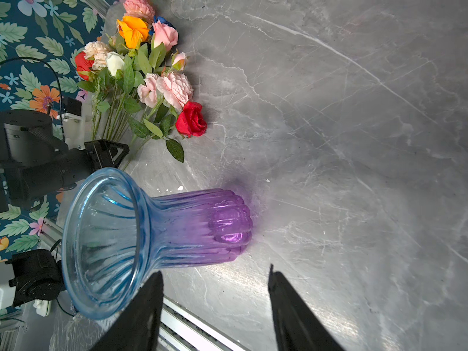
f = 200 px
Input: To find the vase at (130, 233) in a copy of this photo rotated 180 degrees, should you look on the right or left?
Output: right
Input: If the photo were read like a map with north at the top, which of the red rose at (191, 123) or the vase at (130, 233) would be further north?
Output: the red rose
Input: Would the camera flash's light be weaker by the time it reached the red rose at (191, 123) than at the vase at (130, 233)?
Output: yes
Input: Under the convention that brightness falls off with distance from the lens in a depth image, which object shows up more dimly, the red rose at (191, 123) or the vase at (130, 233)?
Output: the red rose
